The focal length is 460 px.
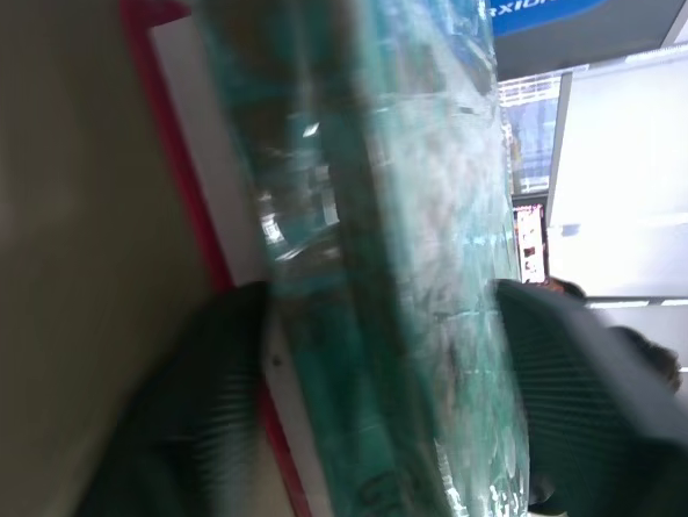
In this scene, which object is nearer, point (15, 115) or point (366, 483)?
point (15, 115)

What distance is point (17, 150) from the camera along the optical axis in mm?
65

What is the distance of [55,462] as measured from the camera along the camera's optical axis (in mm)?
64

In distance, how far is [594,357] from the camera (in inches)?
2.70

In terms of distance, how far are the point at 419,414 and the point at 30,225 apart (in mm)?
69

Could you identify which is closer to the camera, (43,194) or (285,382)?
(43,194)

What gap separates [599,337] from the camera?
0.072 metres

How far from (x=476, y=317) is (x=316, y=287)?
0.039 m

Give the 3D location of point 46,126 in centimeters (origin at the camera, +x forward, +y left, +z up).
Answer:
(6.9, 4.5, 2.0)

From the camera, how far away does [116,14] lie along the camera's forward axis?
0.077m

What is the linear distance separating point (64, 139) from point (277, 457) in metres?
0.078

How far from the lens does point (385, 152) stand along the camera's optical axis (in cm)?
6.9

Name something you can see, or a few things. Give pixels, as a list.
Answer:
- book (417, 212)

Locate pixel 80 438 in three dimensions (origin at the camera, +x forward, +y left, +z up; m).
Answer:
(0.066, 0.039, -0.027)

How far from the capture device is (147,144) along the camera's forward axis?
8.1cm

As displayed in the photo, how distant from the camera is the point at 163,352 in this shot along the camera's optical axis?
7.6cm
